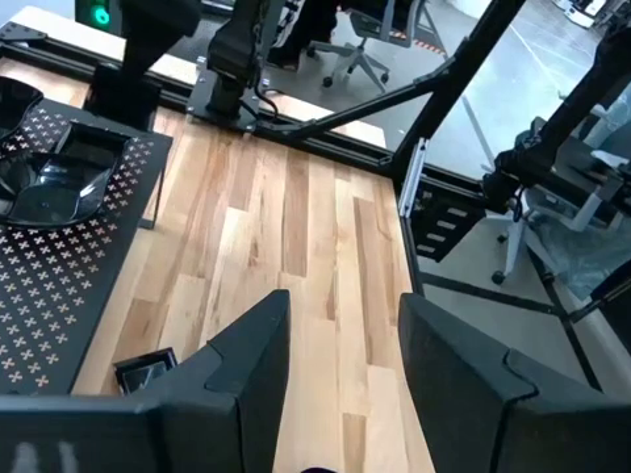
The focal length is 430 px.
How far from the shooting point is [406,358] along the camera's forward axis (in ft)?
0.33

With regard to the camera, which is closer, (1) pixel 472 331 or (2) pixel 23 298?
(1) pixel 472 331

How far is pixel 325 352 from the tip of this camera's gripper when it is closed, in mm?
468

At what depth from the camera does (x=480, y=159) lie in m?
2.92

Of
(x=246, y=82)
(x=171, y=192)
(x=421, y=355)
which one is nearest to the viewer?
(x=421, y=355)

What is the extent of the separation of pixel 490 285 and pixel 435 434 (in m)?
2.27

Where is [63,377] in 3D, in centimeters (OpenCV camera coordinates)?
(-17.2, 9.7, 28.7)

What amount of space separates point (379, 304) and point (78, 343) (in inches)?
17.22

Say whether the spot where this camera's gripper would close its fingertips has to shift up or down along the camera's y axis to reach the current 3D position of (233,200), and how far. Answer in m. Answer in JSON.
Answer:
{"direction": "up", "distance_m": 0.078}

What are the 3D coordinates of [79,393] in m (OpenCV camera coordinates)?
(-0.235, 0.157, 0.419)

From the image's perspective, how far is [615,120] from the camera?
203.4 centimetres

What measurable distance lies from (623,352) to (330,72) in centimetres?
240.3

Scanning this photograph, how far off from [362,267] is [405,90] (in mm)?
325

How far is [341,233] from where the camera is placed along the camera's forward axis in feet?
2.37

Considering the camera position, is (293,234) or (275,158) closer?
(293,234)

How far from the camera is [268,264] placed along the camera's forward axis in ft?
2.03

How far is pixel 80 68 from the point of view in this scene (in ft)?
2.40

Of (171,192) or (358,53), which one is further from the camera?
(358,53)

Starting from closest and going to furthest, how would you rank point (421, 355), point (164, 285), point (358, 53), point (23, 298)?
point (421, 355), point (23, 298), point (164, 285), point (358, 53)

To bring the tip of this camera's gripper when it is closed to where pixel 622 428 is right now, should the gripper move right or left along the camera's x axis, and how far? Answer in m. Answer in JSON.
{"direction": "right", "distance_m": 0.020}

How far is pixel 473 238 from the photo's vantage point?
2.39m

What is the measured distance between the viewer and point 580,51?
5411 mm

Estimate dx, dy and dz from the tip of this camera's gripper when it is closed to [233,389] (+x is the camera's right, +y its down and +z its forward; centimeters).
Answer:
(-2.1, 0.1, -5.1)

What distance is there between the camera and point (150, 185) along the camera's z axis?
1.408ft

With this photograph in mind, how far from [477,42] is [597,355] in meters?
2.04

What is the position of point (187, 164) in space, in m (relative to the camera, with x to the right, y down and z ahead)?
(-0.208, -0.116, 0.692)

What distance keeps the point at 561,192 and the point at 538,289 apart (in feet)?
2.10
